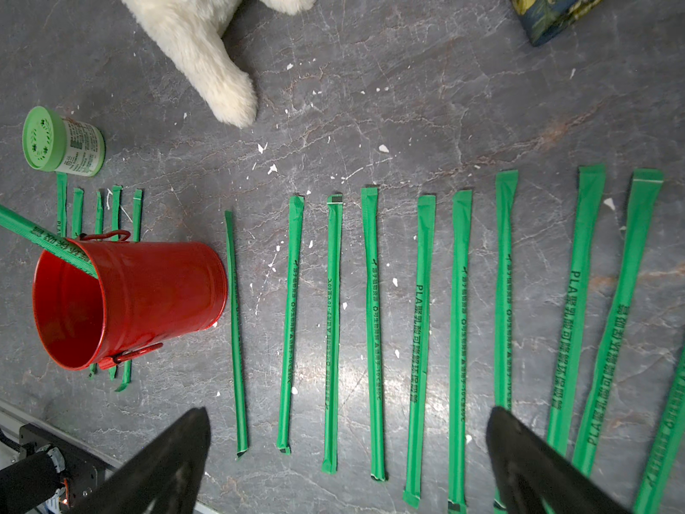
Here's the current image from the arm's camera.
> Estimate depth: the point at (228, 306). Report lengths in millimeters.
309 millimeters
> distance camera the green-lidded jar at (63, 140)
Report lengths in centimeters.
34.1 centimeters
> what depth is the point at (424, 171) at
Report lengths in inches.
9.0 inches
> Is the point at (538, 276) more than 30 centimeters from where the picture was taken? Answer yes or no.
no
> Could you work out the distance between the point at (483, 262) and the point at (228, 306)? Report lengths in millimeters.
250 millimeters
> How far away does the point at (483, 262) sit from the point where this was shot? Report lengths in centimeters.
21.3 centimeters
